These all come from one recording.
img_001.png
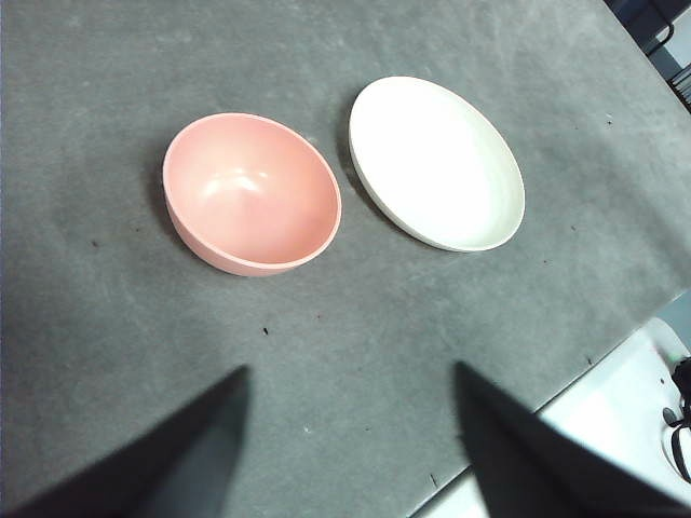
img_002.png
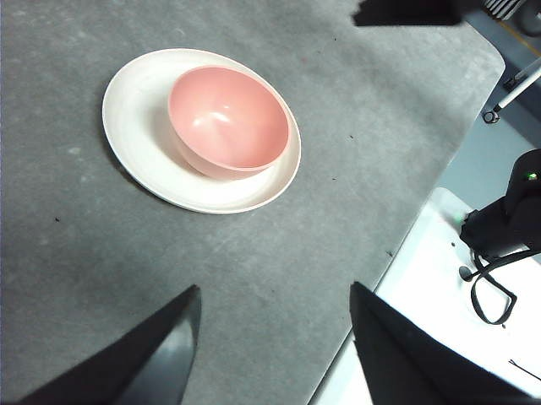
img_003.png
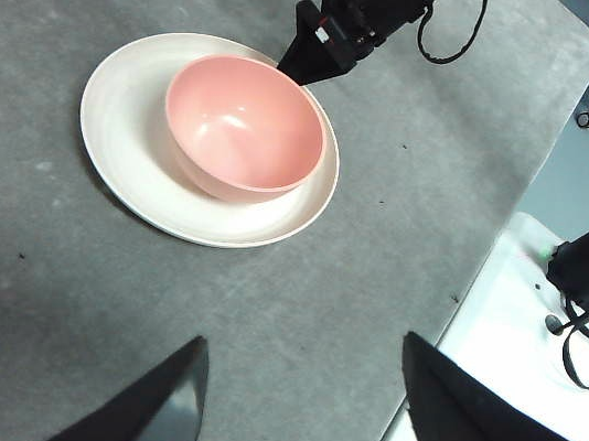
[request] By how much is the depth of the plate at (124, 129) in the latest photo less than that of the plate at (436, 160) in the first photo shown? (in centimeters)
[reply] 12.4 cm
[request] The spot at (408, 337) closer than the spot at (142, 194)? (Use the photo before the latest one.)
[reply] yes
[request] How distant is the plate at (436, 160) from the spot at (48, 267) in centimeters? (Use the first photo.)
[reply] 35.8 cm
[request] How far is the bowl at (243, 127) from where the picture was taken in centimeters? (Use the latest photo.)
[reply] 42.5 cm
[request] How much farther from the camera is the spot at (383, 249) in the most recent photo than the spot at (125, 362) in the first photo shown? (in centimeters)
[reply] 13.4 cm
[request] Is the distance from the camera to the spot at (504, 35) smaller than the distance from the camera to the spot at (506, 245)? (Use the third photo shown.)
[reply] no
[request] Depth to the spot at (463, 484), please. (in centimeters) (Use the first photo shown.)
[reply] 36.0 cm
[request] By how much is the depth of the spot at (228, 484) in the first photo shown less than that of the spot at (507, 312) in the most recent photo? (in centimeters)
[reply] 33.6 cm
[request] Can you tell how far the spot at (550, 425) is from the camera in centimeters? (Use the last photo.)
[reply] 40.0 cm
